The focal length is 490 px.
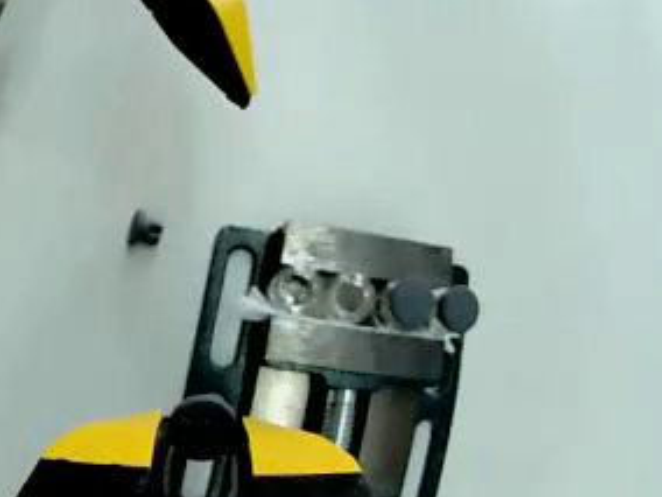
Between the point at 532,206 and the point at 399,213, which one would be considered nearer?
the point at 399,213

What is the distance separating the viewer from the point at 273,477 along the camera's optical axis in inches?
3.29

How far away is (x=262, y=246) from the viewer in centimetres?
24.5

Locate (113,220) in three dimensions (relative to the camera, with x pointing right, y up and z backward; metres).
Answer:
(-0.110, 0.013, -0.233)

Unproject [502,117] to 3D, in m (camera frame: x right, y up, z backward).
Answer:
(0.117, 0.080, -0.307)

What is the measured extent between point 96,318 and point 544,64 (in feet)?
1.12

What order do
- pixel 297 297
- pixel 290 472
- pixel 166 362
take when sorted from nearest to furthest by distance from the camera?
pixel 290 472 → pixel 297 297 → pixel 166 362

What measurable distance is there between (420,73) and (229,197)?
5.78 inches

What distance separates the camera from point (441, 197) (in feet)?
0.93

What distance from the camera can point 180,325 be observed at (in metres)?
0.23

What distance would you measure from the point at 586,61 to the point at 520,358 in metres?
0.24

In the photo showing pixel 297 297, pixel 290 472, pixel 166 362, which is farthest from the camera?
pixel 166 362

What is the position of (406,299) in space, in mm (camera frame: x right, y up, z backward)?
(30, -20, -195)

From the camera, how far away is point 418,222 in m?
0.28

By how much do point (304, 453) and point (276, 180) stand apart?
184mm

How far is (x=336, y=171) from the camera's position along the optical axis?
10.59 inches

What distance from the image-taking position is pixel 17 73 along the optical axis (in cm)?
23.5

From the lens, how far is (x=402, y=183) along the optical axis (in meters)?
0.28

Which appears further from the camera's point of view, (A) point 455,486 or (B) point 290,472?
(A) point 455,486

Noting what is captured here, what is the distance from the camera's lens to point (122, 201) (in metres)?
0.24

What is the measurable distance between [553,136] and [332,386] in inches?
9.07

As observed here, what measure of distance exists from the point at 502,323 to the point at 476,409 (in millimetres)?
50

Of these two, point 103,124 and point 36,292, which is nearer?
point 36,292
